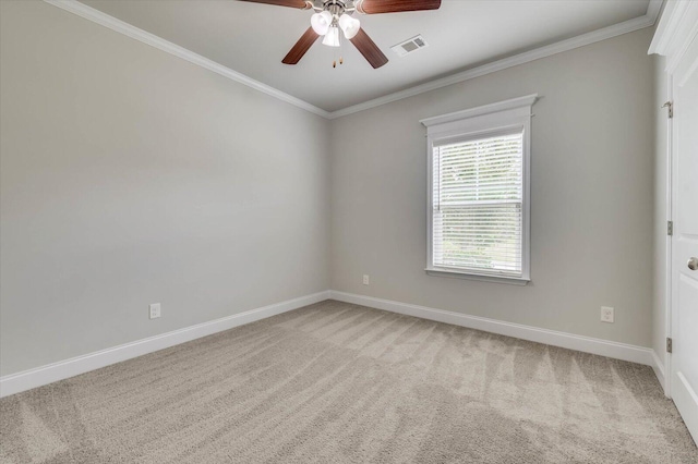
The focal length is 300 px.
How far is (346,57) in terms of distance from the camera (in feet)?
9.48

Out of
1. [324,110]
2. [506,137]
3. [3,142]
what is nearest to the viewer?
[3,142]

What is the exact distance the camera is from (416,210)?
361cm

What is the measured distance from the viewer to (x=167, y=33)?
2553 mm

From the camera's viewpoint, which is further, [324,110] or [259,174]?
[324,110]

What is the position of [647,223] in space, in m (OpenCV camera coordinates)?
(2.31, -0.06, 2.35)

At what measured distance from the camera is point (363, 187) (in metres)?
4.07

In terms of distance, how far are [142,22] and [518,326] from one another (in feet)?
13.8

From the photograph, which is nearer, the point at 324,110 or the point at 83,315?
the point at 83,315

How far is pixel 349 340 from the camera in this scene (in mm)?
2879

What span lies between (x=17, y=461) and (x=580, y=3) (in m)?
4.29

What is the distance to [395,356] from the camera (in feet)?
8.31

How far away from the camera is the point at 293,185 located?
393 cm

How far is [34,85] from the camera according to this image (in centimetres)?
207

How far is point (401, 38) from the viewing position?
2598 mm

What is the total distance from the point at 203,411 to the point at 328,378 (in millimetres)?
812

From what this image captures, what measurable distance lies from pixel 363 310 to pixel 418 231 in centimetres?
121

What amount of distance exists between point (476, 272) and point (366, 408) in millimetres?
1915

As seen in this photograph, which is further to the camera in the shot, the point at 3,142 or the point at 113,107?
the point at 113,107

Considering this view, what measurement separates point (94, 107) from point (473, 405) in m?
3.41

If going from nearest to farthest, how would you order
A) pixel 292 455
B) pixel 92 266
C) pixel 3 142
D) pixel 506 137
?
pixel 292 455 < pixel 3 142 < pixel 92 266 < pixel 506 137

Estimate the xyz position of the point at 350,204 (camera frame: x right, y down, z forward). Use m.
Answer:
(0.02, -0.39, 4.22)

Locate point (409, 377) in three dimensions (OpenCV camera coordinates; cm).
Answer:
(44, 105, 219)
